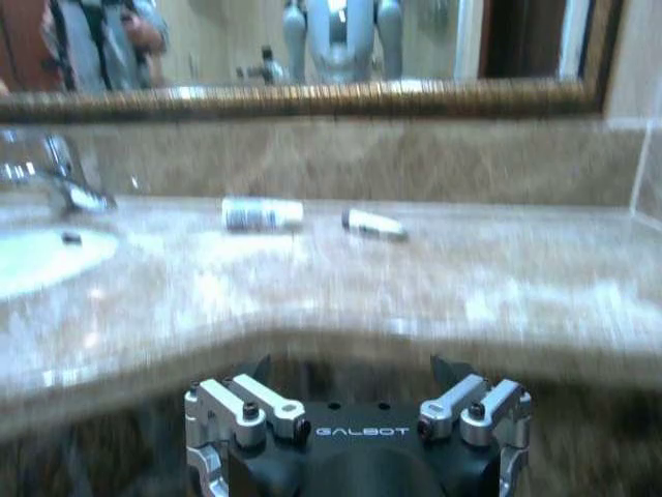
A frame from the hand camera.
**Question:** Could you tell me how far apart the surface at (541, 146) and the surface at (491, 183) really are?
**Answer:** 98 millimeters.

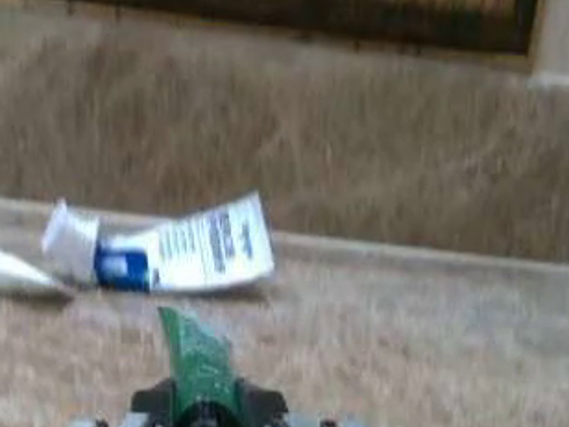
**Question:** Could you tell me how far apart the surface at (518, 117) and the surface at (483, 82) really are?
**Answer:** 39 millimeters.

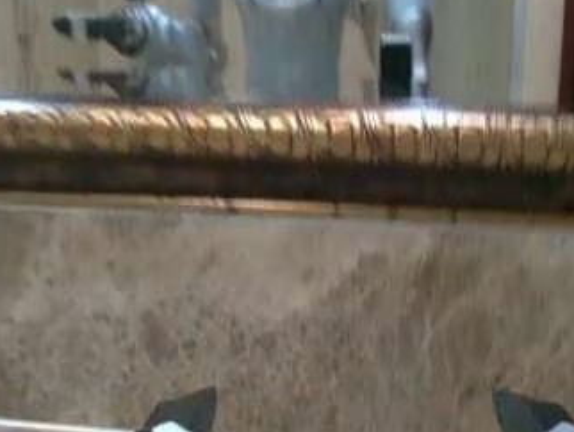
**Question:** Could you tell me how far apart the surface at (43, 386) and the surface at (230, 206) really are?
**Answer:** 174 millimeters.

